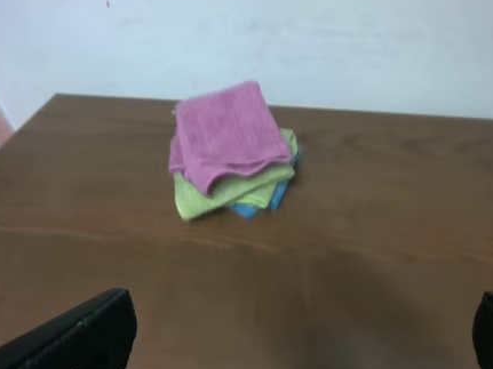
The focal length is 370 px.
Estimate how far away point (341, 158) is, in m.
0.639
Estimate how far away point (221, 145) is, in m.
0.500
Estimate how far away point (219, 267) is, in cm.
48.0
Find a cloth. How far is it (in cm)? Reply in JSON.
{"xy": [228, 142], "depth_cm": 50.2}
